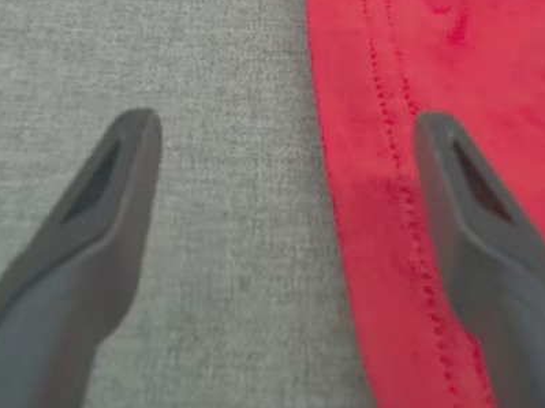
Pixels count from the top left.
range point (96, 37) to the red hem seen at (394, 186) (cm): 7.8
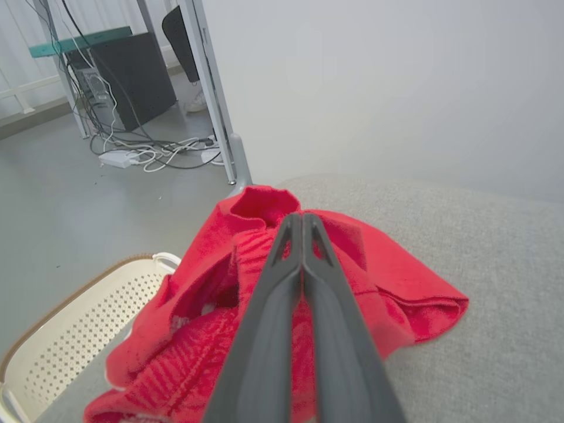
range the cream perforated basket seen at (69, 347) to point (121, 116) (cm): 122.3
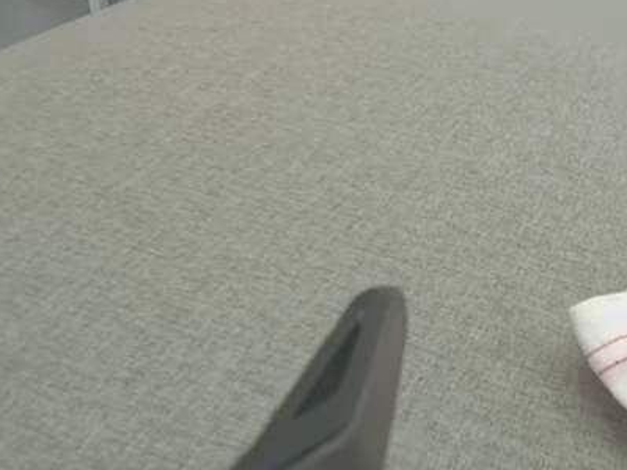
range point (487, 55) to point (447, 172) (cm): 10.7
